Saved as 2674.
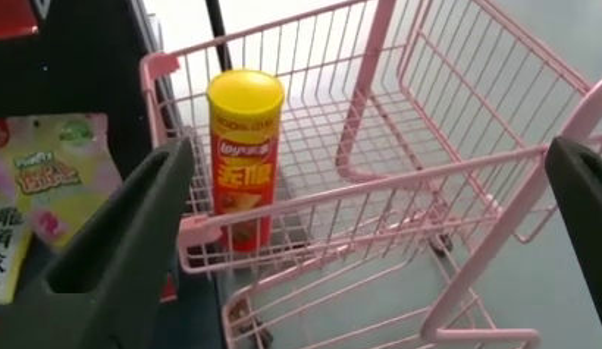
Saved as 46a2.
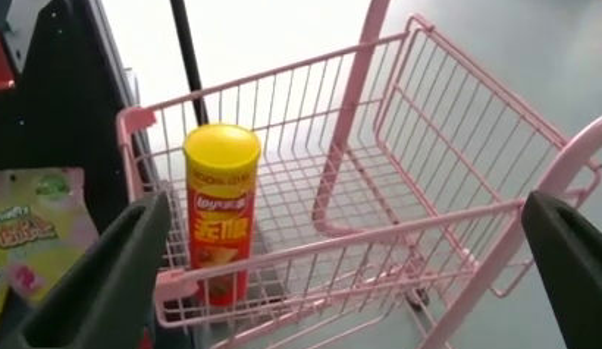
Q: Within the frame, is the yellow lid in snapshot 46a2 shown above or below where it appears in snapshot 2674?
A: below
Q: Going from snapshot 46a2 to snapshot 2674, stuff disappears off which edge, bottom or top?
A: top
